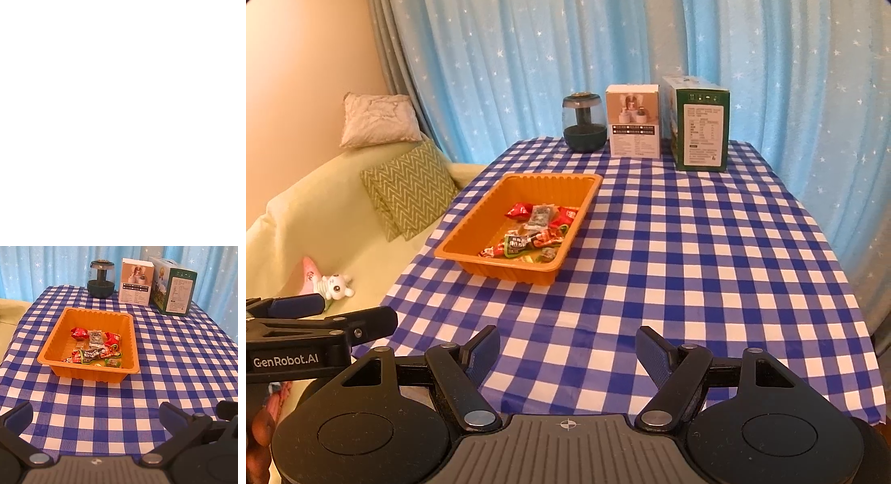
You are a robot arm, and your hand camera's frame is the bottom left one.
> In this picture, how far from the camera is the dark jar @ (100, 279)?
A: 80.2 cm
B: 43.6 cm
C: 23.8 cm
A
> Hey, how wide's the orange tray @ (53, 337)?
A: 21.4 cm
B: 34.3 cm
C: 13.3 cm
A
